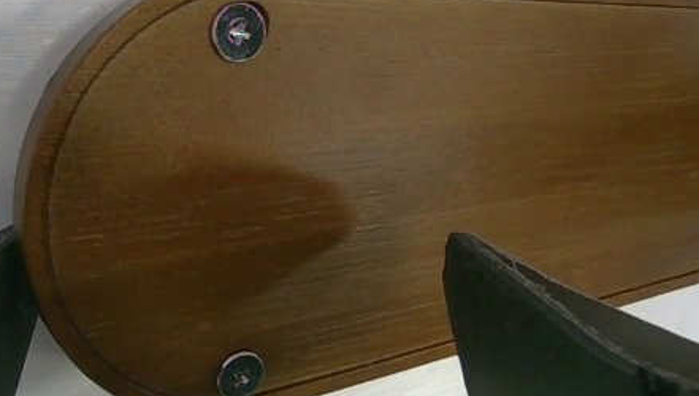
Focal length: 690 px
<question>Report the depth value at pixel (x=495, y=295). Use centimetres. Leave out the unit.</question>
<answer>12.0</answer>
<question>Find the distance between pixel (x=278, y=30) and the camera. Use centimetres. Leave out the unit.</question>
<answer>13.7</answer>
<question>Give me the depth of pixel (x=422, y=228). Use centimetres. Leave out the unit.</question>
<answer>17.7</answer>
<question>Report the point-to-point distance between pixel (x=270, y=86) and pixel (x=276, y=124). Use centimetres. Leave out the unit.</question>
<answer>0.8</answer>
